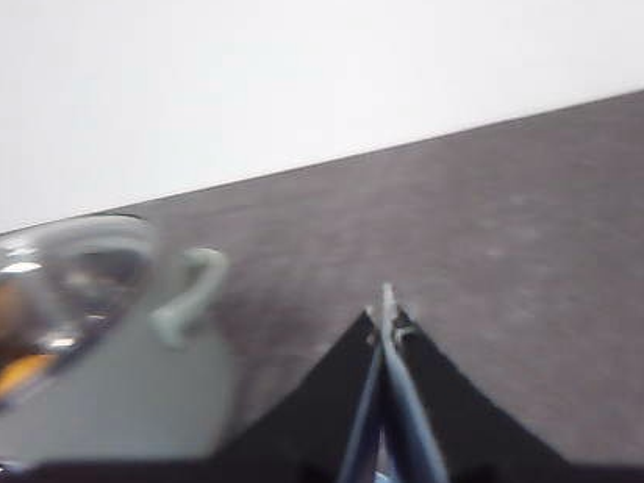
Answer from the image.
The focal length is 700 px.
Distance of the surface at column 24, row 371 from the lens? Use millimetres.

About 505 mm.

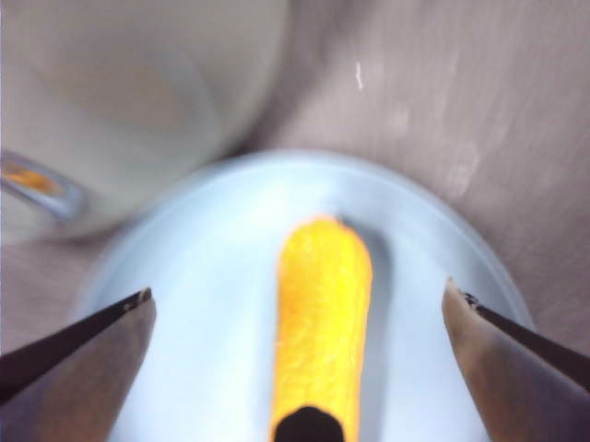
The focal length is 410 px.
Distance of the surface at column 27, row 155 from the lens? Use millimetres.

About 142 mm.

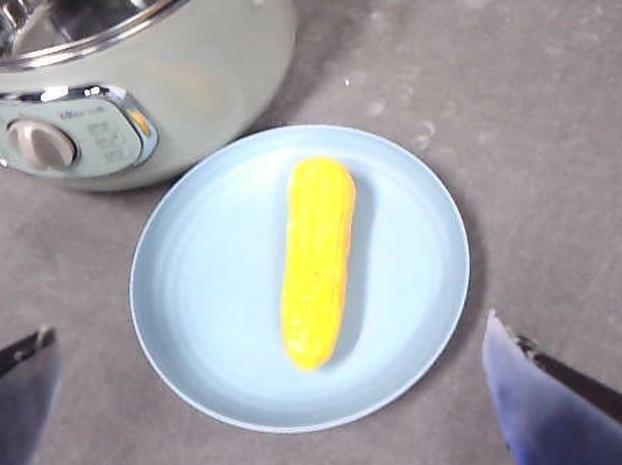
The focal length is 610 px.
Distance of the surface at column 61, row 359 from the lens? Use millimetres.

About 376 mm.

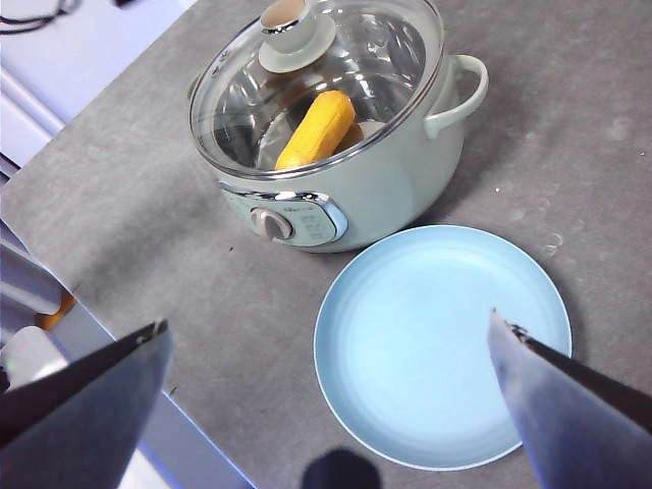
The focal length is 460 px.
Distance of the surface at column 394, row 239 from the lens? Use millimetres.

About 424 mm.

